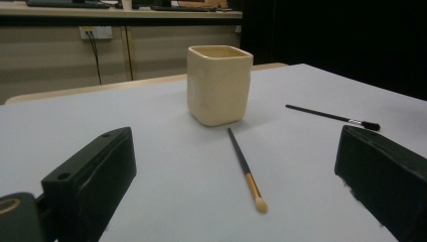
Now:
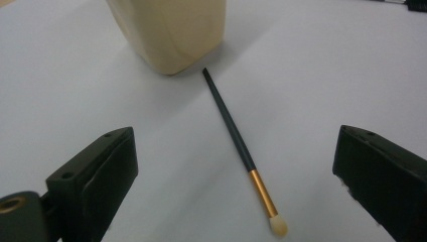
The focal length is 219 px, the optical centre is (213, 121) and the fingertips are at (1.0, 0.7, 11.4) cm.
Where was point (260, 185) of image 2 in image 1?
[252, 181]
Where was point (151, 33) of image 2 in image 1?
[207, 93]
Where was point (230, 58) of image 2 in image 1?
[245, 128]
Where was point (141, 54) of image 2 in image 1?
[194, 113]
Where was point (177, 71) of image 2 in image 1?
[213, 124]
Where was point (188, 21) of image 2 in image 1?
[226, 94]
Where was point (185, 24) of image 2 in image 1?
[224, 94]
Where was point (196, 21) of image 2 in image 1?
[230, 96]
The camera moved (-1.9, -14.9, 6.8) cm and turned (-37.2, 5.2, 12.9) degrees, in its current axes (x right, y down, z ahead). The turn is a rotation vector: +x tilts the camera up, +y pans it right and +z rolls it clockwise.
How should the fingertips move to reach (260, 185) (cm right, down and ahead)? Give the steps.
Match in image 1: (252, 181)
Lens distortion: small
Without the rotation = (252, 181) rotated by (37.2, -5.2, -12.9) degrees = (229, 26)
Parallax in y = 26 - 185 = -159 px
Pixels from centre = 26 - 121 = -95 px
Depth = (focal length * move down - pixels from centre * move ahead) / parallax = (219 * (-14.9) - (-95) * 6.8) / (-159) = (-3263.1 - (-646)) / (-159) = -2617.1 / (-159) = 16.5 cm
Right of the camera = (x - centre x) * depth / focal length = (260 - 213) * 16.5 / 219 = 3.5 cm
Down from the camera = (y - centre y) * depth / focal length = (185 - 121) * 16.5 / 219 = 4.8 cm
From the fingertips = (right, down, depth) - fingertips = (3.5, 4.8, 16.5) - (1.0, 0.7, 11.4) = (2.5, 4.1, 5.1) cm
Is that point where the fingertips would close? no
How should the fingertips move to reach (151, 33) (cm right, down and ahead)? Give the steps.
Match in image 1: (207, 93)
Lens distortion: small
Without the rotation = (207, 93) rotated by (37.2, -5.2, -12.9) degrees = (151, -87)
Parallax in y = -87 - 33 = -120 px
Pixels from centre = -87 - 121 = -208 px
Depth = (focal length * move down - pixels from centre * move ahead) / parallax = (219 * (-14.9) - (-208) * 6.8) / (-120) = (-3263.1 - (-1414.4)) / (-120) = -1848.7 / (-120) = 15.4 cm
Right of the camera = (x - centre x) * depth / focal length = (151 - 213) * 15.4 / 219 = -4.4 cm
Down from the camera = (y - centre y) * depth / focal length = (33 - 121) * 15.4 / 219 = -6.2 cm
From the fingertips = (right, down, depth) - fingertips = (-4.4, -6.2, 15.4) - (1.0, 0.7, 11.4) = (-5.4, -6.9, 4.0) cm
Is that point where the fingertips would close? no
